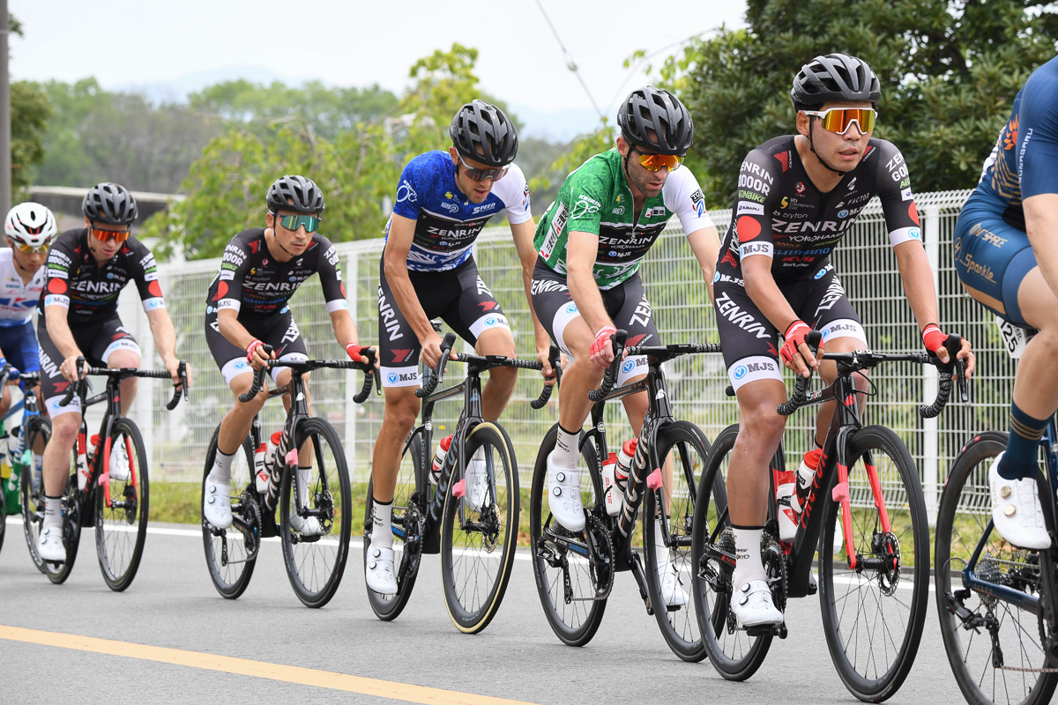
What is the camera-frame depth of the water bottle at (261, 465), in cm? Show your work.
Opposite edges: (261, 442), (264, 493)
Physical span across the line of sight ≈ 29.3 cm
Span in the image = √((264 - 261)² + (493 - 442)²) = 51 px
Focal length ≈ 2710 px
Depth = focal length · physical span / span in the image = 2710 · 29.3 / 51 = 1556.9 cm
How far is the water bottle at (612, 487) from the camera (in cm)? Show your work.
Opposite edges: (609, 452), (616, 515)
Physical span across the line of sight ≈ 27.2 cm
Span in the image = √((616 - 609)² + (515 - 452)²) = 63 px
Depth = focal length · physical span / span in the image = 2710 · 27.2 / 63 = 1170.0 cm
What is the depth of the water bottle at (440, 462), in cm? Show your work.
Opposite edges: (447, 435), (431, 484)
Physical span across the line of sight ≈ 24.9 cm
Span in the image = √((447 - 431)² + (484 - 435)²) = 52 px
Depth = focal length · physical span / span in the image = 2710 · 24.9 / 52 = 1297.7 cm
